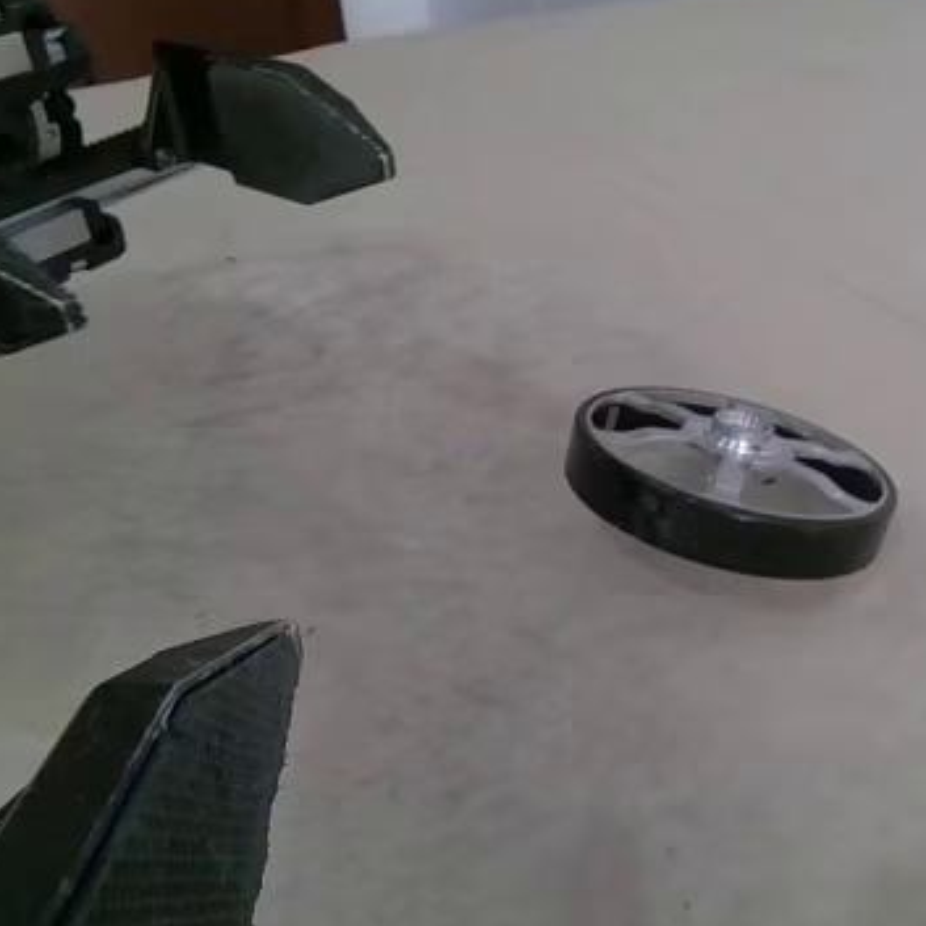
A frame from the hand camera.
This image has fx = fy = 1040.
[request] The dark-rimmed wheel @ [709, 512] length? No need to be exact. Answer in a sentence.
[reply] It's 0.08 meters long.
